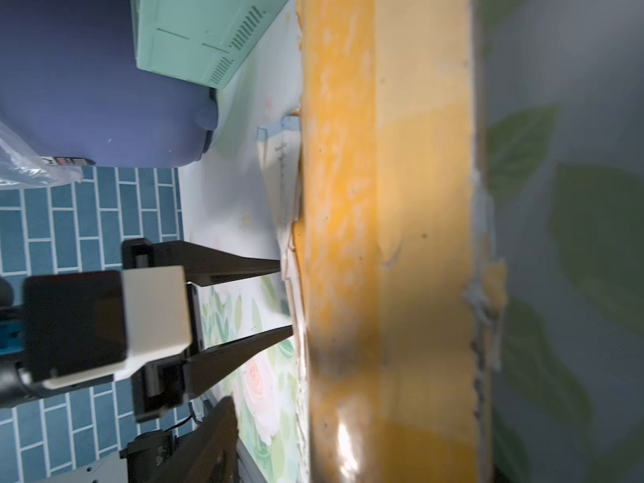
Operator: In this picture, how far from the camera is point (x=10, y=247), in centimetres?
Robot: It's 54.7 cm away.
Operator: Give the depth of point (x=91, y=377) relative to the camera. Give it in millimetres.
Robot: Looks like 101 mm.
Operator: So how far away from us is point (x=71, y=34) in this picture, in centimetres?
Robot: Point (x=71, y=34) sits about 25.5 cm away.
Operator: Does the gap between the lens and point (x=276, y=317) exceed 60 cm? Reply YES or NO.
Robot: NO.
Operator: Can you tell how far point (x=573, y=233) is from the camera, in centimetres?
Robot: About 8.3 cm from the camera.
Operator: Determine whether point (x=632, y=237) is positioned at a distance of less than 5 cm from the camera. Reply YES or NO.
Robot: NO.
